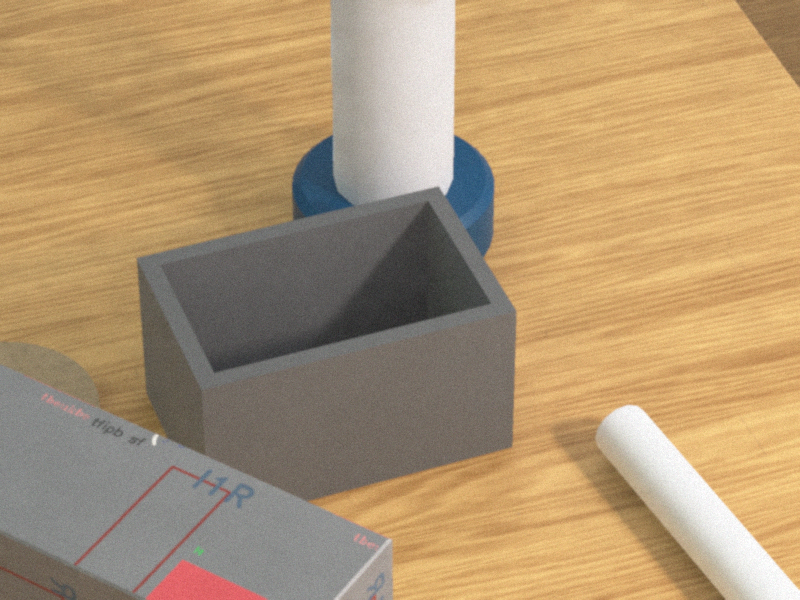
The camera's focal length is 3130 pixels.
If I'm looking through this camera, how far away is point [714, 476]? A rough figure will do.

1.3 metres.

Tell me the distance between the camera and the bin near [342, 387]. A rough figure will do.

1.3 metres.

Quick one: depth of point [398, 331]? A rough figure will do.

1.3 metres.

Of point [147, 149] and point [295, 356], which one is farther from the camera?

Point [147, 149].

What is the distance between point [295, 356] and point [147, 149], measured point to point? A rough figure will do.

0.3 metres.

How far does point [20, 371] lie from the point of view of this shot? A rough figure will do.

1.4 metres.

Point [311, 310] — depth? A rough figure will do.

1.4 metres.

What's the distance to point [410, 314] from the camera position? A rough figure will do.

1.4 metres.

